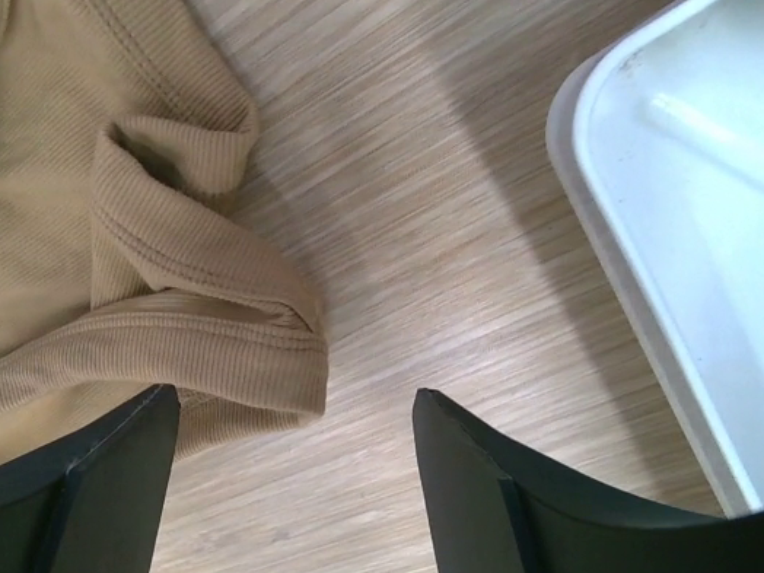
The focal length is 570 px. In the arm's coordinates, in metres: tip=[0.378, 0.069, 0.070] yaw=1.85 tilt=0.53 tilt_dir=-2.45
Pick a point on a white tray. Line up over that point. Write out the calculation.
White tray: at (658, 124)
Going straight down, the gripper lands at: (317, 347)
Error right in the picture ≈ 0.079 m
Error up in the picture ≈ 0.068 m
Picture right, in the arm's axes = (cos(yaw), sin(yaw)) = (cos(1.85), sin(1.85)) = (-0.276, 0.961)
Picture up, in the arm's axes = (-sin(yaw), cos(yaw)) = (-0.961, -0.276)
Move = error right × picture right + error up × picture up = 0.079 × (-0.276, 0.961) + 0.068 × (-0.961, -0.276) = (-0.087, 0.057) m
New position = tip + move = (0.378, 0.069) + (-0.087, 0.057) = (0.291, 0.126) m
Length of the move = √((-0.087)² + 0.057²) = 0.104 m
Lined up before moving (within 0.02 m)? 0.104 ≥ 0.02, so no
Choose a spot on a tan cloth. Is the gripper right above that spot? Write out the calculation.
Tan cloth: at (45, 139)
Going straight down, the gripper lands at: (317, 347)
Error right in the picture ≈ -0.098 m
Error up in the picture ≈ 0.059 m
Picture right, in the arm's axes = (cos(yaw), sin(yaw)) = (cos(1.85), sin(1.85)) = (-0.276, 0.961)
Picture up, in the arm's axes = (-sin(yaw), cos(yaw)) = (-0.961, -0.276)
Move = error right × picture right + error up × picture up = -0.098 × (-0.276, 0.961) + 0.059 × (-0.961, -0.276) = (-0.030, -0.110) m
New position = tip + move = (0.378, 0.069) + (-0.030, -0.110) = (0.348, -0.041) m
Length of the move = √((-0.030)² + (-0.110)²) = 0.114 m
Lined up (within 0.02 m)? 0.114 ≥ 0.02, so no
